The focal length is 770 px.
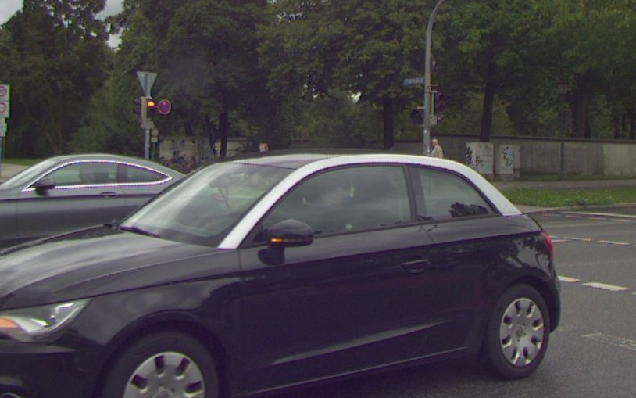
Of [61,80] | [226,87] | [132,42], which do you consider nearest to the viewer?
[226,87]

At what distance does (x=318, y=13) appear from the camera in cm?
3375

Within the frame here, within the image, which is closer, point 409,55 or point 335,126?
point 409,55

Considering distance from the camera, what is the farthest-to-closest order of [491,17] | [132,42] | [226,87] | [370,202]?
1. [132,42]
2. [226,87]
3. [491,17]
4. [370,202]

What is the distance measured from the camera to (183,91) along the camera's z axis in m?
38.9

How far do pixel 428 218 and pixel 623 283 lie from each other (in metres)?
4.96

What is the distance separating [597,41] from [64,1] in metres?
56.1

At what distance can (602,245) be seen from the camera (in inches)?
466

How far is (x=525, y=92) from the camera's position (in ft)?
185

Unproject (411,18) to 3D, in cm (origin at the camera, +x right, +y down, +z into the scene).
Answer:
(428, -804, 3533)

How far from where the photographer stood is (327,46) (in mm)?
36010

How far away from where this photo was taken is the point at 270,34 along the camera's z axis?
112ft

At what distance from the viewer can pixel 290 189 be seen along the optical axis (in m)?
4.15

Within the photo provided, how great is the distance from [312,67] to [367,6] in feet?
12.9

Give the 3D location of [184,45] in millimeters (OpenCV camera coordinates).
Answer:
(-6544, -7189, 36930)

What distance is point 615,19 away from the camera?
25.0 m

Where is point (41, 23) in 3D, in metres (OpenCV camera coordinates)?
(-25.98, -15.87, 70.09)

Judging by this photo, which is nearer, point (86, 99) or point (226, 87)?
point (226, 87)

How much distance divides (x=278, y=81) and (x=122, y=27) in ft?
86.2

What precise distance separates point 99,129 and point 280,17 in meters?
25.4

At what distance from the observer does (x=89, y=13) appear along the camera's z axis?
69904mm

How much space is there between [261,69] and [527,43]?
13.4 metres

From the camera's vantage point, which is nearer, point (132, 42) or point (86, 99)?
point (132, 42)
